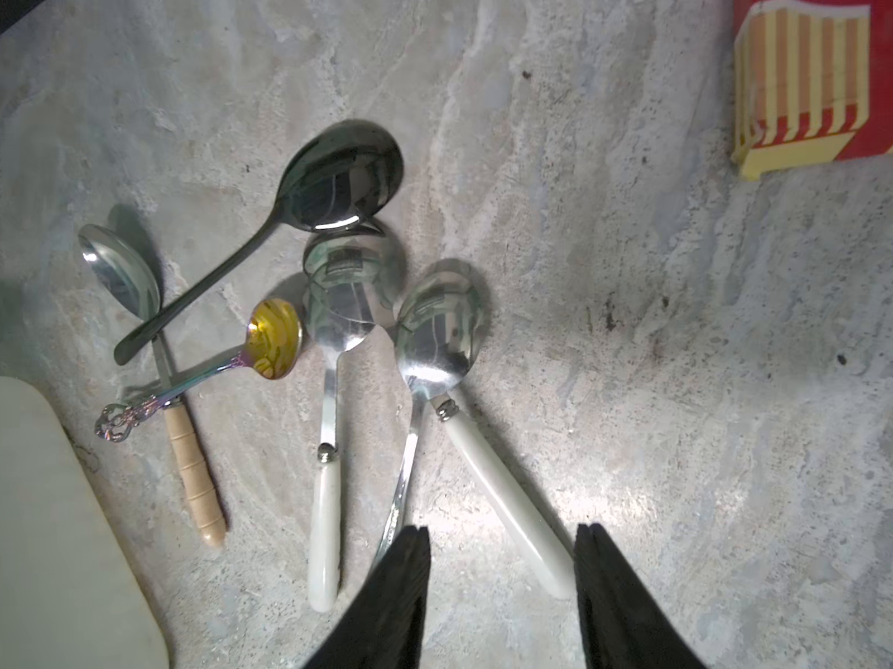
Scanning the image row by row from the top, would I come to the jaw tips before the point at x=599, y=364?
No.
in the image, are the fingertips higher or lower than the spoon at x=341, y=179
Lower.
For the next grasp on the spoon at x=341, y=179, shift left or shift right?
Left.
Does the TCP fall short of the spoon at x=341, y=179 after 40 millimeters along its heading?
Yes.
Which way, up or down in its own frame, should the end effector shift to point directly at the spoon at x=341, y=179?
Up.
